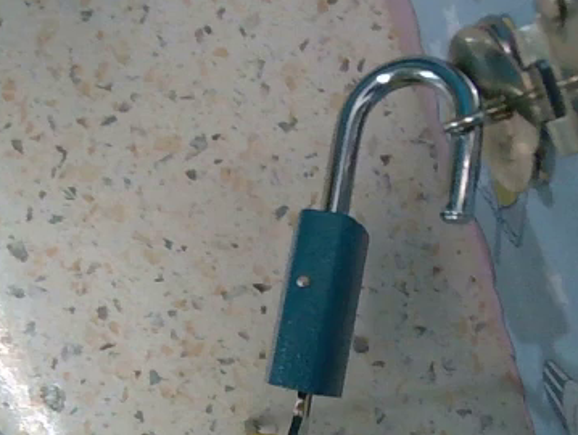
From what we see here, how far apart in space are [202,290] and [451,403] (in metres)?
0.06

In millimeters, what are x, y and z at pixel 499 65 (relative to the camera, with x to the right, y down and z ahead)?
(25, -18, 75)

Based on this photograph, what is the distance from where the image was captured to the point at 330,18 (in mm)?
124

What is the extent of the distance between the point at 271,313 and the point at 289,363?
0.146 ft

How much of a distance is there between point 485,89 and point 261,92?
0.05 m

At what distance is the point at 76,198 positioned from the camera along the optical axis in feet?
0.41

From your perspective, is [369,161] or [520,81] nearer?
[520,81]

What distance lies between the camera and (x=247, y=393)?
12.6 cm

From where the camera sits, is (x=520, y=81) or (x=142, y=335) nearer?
(x=520, y=81)

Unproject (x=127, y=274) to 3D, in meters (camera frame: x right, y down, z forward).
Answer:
(-0.032, 0.011, 0.124)

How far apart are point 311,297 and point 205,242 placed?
0.05m

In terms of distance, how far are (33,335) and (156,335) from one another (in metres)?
0.03

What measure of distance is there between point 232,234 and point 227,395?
0.03 meters

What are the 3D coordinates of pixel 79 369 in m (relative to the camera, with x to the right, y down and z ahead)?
(-0.042, 0.030, 0.124)

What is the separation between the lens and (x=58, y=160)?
123 millimetres

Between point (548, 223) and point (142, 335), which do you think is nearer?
point (548, 223)

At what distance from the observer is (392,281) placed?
0.13 metres

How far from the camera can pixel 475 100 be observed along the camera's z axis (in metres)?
0.08

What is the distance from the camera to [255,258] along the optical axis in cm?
12.5

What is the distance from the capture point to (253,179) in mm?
125

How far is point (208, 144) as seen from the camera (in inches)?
4.89
